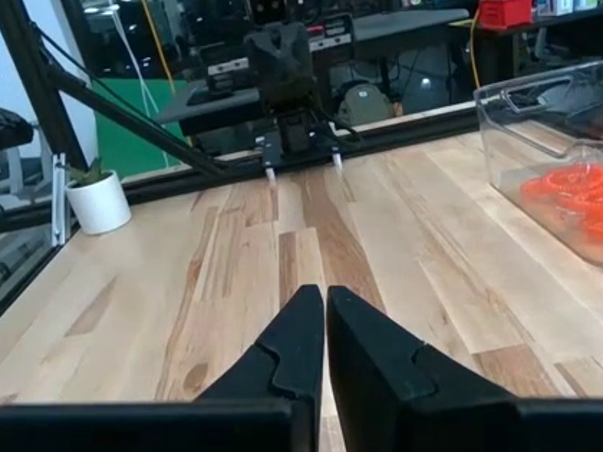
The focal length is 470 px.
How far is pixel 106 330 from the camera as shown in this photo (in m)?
0.430

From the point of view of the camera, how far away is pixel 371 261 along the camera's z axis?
449 millimetres

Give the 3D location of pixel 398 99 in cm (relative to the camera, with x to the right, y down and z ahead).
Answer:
(59.3, -77.9, 290.7)

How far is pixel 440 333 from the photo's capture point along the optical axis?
1.116 ft

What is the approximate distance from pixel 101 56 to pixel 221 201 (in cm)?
315.6

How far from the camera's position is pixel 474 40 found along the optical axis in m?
2.273

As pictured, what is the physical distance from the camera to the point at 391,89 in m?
2.910

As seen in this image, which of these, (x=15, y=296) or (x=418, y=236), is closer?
(x=418, y=236)

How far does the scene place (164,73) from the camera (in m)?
3.370

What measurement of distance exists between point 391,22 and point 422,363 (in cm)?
141.2

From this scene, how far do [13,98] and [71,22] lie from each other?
694mm

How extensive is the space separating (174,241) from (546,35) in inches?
93.37

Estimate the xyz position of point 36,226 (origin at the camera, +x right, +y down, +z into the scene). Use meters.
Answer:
(-0.438, 0.000, 0.750)

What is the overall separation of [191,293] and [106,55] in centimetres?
337.5

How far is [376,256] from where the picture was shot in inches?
17.93

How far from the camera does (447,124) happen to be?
761 mm

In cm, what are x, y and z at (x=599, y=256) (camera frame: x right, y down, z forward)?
(23.9, 2.4, 38.4)

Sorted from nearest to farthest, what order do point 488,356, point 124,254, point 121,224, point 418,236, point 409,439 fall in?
point 409,439 < point 488,356 < point 418,236 < point 124,254 < point 121,224

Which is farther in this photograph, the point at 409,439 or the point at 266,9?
the point at 266,9

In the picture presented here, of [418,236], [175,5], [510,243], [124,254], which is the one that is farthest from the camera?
[175,5]

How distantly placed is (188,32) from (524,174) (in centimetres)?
328.7

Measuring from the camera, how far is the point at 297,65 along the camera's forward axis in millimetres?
536

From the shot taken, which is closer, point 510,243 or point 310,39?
point 510,243
